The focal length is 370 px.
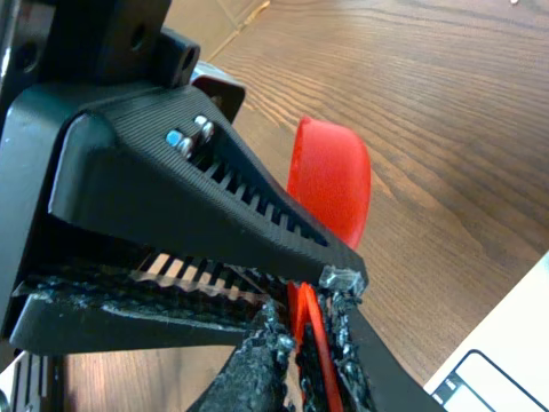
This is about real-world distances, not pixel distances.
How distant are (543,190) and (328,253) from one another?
8.65 inches

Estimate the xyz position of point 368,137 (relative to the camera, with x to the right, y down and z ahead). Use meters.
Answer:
(0.093, -0.067, 0.361)

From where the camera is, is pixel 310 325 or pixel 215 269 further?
pixel 215 269

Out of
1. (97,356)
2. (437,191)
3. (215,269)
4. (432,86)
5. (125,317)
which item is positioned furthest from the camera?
(97,356)

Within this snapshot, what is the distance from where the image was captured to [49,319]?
78 millimetres

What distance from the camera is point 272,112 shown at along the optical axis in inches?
19.54

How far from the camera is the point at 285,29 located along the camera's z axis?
0.638 meters

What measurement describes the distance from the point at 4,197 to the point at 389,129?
0.333 meters

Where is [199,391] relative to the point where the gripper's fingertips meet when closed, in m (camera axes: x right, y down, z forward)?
(-0.066, 0.119, 0.213)

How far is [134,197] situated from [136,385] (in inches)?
13.78

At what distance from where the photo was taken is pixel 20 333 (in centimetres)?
7.8

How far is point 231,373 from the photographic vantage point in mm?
68

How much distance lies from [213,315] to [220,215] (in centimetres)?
3.3

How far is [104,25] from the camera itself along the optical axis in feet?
0.238

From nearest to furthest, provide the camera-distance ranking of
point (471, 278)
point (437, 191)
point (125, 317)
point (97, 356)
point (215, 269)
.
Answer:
point (125, 317), point (215, 269), point (471, 278), point (437, 191), point (97, 356)

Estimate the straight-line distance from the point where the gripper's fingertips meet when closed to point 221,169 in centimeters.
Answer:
4.8

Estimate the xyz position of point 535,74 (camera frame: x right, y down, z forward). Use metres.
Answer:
(0.213, -0.107, 0.288)

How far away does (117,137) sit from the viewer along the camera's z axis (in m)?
0.064

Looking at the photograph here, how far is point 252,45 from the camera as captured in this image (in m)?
0.680

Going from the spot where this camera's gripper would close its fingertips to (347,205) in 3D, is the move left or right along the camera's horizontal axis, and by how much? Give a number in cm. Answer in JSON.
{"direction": "right", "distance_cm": 1.9}

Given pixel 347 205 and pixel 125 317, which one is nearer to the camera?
pixel 125 317

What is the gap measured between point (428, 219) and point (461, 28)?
23.3 cm

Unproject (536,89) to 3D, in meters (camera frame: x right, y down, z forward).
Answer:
(0.208, -0.092, 0.280)

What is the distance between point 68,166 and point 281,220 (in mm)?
49

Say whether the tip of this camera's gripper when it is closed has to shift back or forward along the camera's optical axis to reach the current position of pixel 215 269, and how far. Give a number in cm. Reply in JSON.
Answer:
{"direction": "forward", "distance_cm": 2.3}

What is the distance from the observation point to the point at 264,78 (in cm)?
57.0

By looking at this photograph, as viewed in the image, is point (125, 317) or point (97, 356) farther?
point (97, 356)
